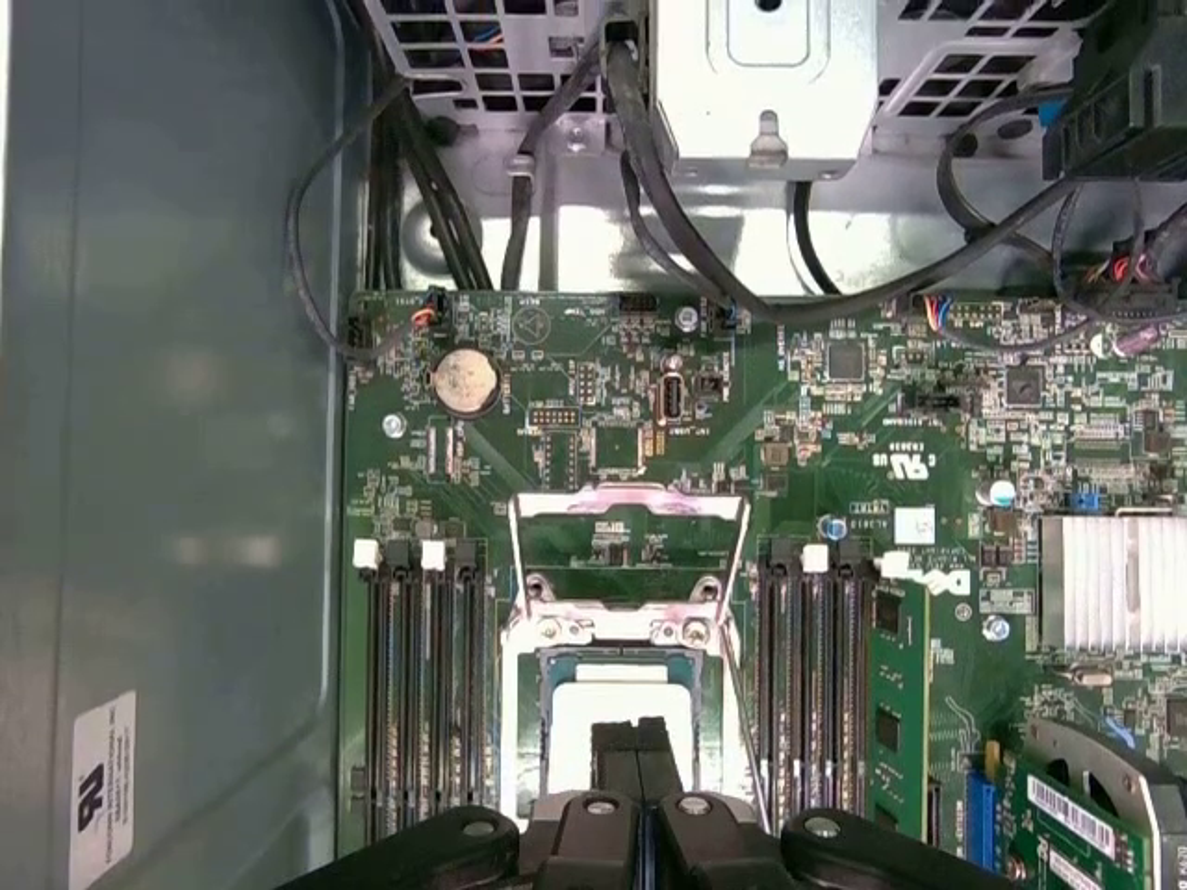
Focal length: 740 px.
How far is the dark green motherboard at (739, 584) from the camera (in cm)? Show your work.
True size ≈ 22.5 cm
Endpoints: (343, 571), (1042, 595)
Size in the image = √((1042 - 343)² + (595 - 571)²) = 699 px
Depth = focal length × true size / size in the image = 740 × 22.5 / 699 = 23.8 cm
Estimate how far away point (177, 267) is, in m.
0.15
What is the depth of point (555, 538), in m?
0.24
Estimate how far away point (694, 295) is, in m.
0.24
